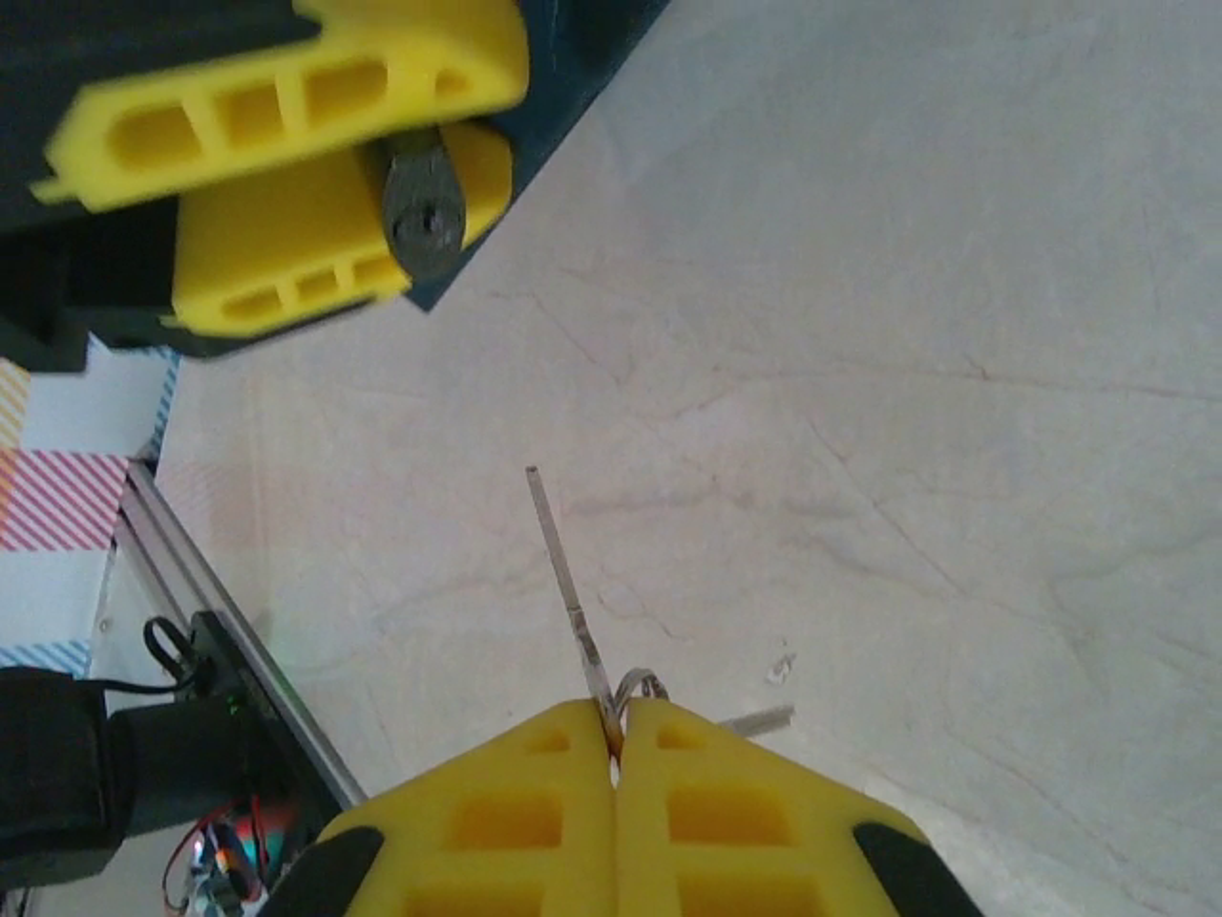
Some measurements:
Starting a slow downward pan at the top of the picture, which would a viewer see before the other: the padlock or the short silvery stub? the padlock
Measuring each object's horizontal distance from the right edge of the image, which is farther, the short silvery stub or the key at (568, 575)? the key
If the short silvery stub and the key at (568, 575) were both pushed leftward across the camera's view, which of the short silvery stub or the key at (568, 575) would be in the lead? the key
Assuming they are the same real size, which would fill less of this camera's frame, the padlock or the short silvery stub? the short silvery stub
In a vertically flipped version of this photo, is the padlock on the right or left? left
